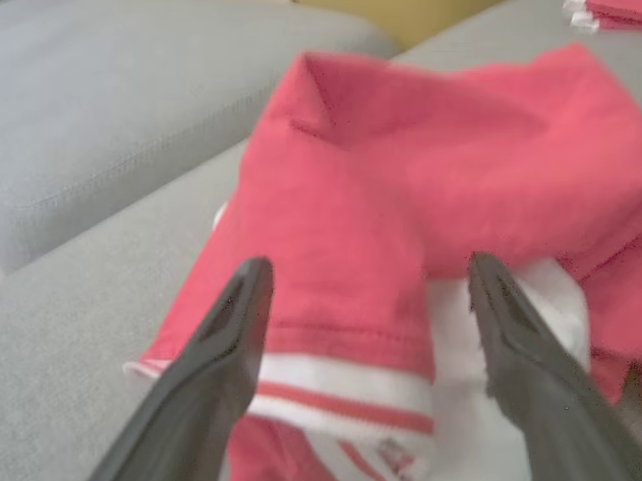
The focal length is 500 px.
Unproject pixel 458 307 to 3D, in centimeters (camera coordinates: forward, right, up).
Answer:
(14.3, 4.0, -2.0)

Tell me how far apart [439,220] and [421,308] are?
0.153 feet

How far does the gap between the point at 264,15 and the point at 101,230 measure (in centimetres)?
54.1

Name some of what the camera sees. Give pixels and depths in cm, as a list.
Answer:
- striped hem (336, 379): 10.0 cm

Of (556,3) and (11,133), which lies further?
(11,133)

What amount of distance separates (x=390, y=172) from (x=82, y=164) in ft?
1.55

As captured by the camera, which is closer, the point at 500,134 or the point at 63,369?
the point at 500,134

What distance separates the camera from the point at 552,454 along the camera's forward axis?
6.5cm

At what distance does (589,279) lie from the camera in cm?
17.1

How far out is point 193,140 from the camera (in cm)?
56.6

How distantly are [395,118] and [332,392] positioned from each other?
10.8 centimetres

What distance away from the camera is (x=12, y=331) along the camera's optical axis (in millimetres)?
287

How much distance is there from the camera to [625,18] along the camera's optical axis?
379 mm

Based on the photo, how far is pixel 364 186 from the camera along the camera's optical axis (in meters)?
0.11

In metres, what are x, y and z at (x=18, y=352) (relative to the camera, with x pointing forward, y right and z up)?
(0.268, -0.155, -0.058)

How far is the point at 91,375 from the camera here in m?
0.24

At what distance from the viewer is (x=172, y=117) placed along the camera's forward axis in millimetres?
571

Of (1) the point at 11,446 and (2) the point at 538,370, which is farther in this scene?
(1) the point at 11,446
